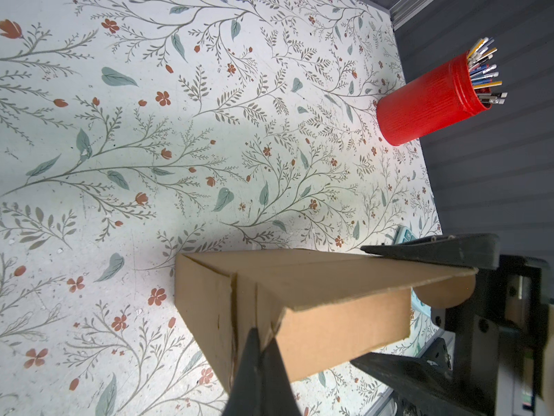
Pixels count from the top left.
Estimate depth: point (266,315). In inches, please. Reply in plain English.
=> 3.2 in, roughly.
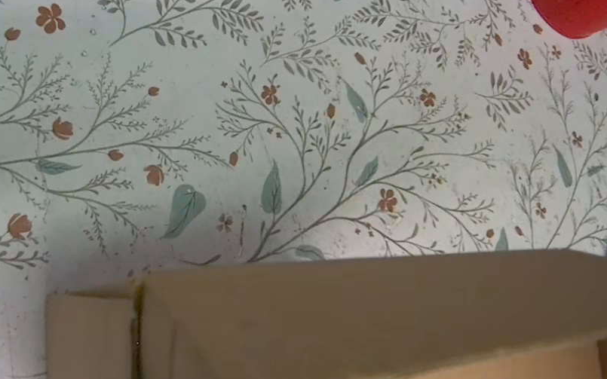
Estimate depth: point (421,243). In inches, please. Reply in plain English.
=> 15.0 in, roughly.
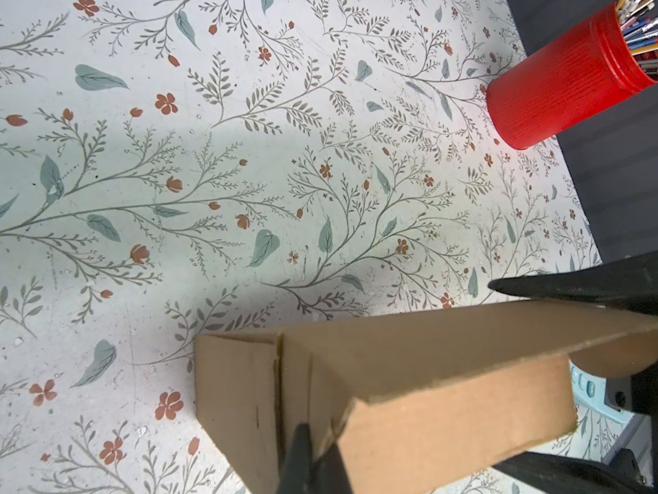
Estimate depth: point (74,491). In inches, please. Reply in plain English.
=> 7.6 in, roughly.
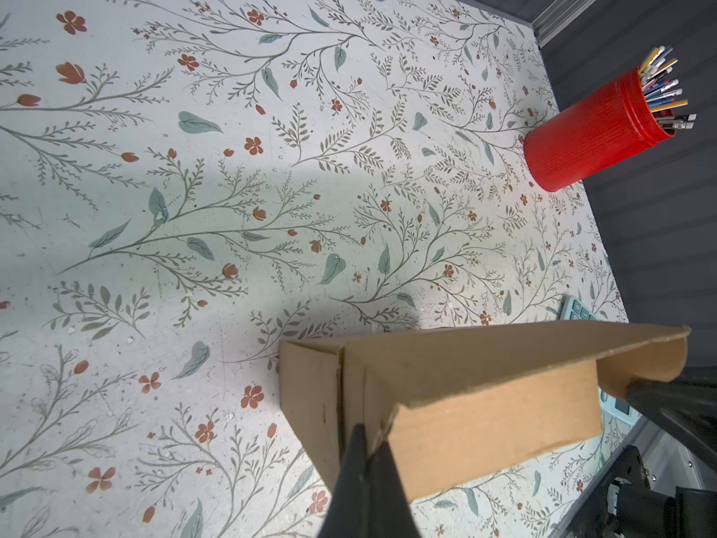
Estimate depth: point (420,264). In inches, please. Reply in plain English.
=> 13.4 in, roughly.
